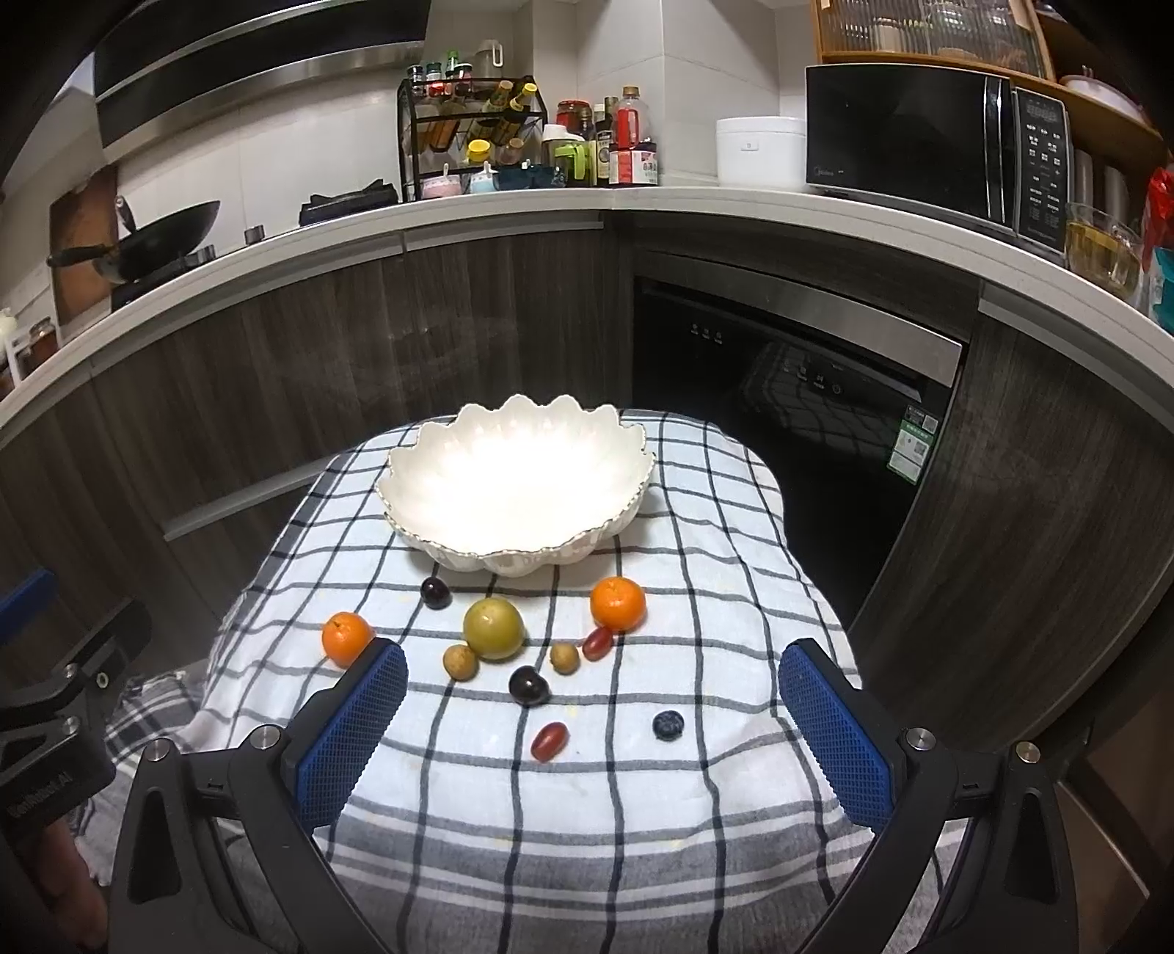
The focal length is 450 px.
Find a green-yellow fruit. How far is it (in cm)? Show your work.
Pixel: (495, 630)
Edge pixels: (493, 597), (493, 660)
Size in pixels = 660 - 597 = 63 px
Actual size ≈ 4.8 cm
Distance = focal length * actual size / size in pixels = 450 * 4.8 / 63 = 34.3 cm
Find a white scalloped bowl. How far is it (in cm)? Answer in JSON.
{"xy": [515, 488], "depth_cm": 51.2}
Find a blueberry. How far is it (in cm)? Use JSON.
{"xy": [670, 723], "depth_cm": 27.5}
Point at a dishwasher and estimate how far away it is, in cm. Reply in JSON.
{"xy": [829, 385], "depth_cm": 49.4}
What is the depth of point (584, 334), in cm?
82.1
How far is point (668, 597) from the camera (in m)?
0.381
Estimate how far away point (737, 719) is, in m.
0.283
